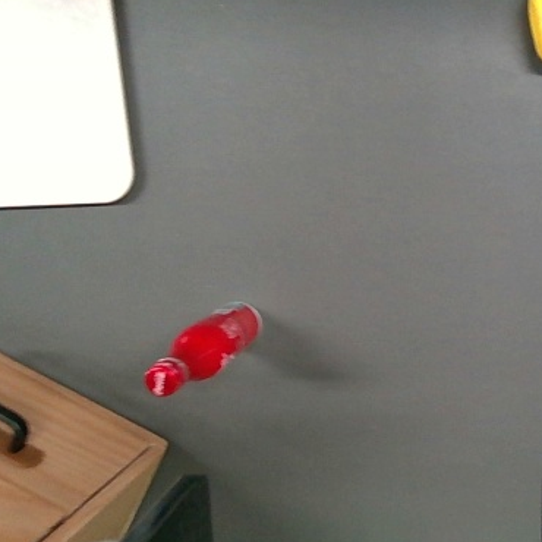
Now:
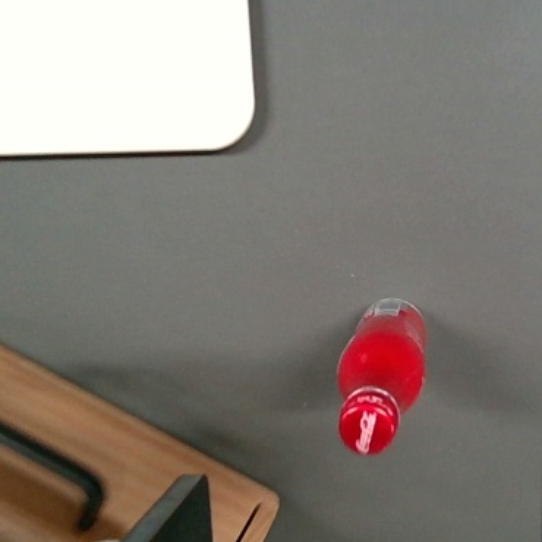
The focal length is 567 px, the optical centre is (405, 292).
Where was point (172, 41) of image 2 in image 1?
[75, 131]
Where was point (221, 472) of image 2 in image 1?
[124, 423]
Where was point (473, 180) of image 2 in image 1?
[286, 221]
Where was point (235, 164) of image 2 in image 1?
[124, 212]
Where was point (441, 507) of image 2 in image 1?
[282, 449]
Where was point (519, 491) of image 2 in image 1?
[336, 438]
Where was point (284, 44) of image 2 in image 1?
[151, 131]
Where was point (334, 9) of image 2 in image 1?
[183, 107]
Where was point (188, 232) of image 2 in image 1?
[95, 259]
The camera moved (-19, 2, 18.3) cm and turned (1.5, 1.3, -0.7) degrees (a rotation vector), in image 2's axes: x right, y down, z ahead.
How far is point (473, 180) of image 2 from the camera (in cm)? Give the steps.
Match in image 1: (286, 221)
Lens distortion: small
Corrected for the turn = (286, 221) rotated by (-1.5, -1.3, 0.7) degrees = (274, 234)
Parallax in x = 274 - 473 = -199 px
Pixels from centre = 274 - 405 = -131 px
Depth = (focal length * move right - pixels from centre * move ahead) / parallax = (567 * (-19) - (-131) * 18.3) / (-199) = (-10773 - (-2397.3)) / (-199) = -8375.7 / (-199) = 42.1 cm
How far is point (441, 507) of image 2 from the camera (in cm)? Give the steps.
Match in image 1: (282, 449)
Lens distortion: small
Corrected for the turn = (282, 449) rotated by (-1.5, -1.3, 0.7) degrees = (265, 464)
Parallax in x = 265 - 441 = -176 px
Pixels from centre = 265 - 405 = -140 px
Depth = (focal length * move right - pixels from centre * move ahead) / parallax = (567 * (-19) - (-140) * 18.3) / (-176) = (-10773 - (-2562)) / (-176) = -8211 / (-176) = 46.7 cm
